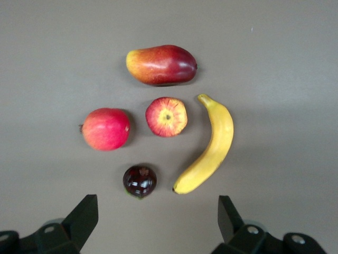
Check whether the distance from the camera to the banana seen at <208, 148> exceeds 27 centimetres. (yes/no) Yes.
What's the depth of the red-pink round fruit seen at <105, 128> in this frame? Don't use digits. Thirty-three centimetres.
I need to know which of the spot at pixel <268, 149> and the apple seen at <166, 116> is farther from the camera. The spot at pixel <268, 149>.
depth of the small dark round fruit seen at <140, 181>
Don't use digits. Thirty-six centimetres.
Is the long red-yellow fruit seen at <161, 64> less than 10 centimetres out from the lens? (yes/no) No.
